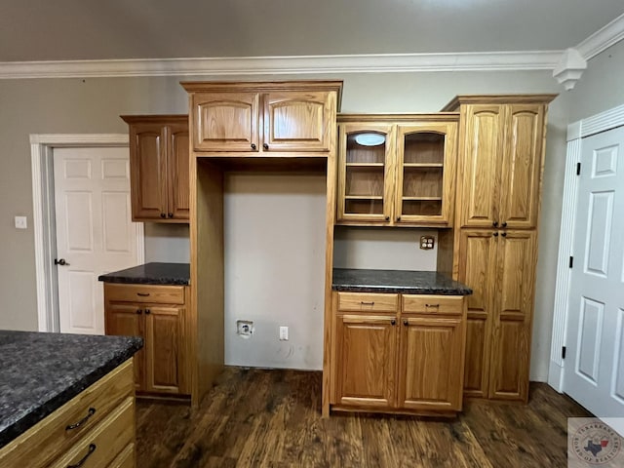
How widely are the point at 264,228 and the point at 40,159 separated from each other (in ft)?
7.01

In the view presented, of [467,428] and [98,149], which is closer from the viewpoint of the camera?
[467,428]

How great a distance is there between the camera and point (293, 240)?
2.74 metres

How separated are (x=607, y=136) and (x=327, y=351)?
2.41 metres

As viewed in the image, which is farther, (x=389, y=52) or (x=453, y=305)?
(x=389, y=52)

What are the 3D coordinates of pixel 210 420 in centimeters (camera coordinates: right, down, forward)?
(-70, 128, 212)

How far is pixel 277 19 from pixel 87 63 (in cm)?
183

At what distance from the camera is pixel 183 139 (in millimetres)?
2377

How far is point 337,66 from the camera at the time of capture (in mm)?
2586

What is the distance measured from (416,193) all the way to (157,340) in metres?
2.23

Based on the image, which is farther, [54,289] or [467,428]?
[54,289]

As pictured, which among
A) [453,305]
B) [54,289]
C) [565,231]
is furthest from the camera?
[54,289]

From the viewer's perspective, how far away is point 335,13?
6.57 feet

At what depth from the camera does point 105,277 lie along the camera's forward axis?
88.2 inches

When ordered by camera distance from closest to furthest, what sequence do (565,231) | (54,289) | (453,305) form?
(453,305), (565,231), (54,289)

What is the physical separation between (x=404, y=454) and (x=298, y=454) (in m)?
0.63

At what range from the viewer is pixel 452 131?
224cm

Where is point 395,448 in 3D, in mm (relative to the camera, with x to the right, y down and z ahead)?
(509, 1312, 1897)

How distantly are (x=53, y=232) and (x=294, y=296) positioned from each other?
7.64 ft

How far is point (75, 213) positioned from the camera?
2.88 metres

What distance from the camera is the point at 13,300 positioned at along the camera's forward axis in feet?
9.57

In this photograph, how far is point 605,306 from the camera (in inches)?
83.5

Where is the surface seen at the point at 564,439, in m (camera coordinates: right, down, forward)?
(1.60, 1.31, 1.98)
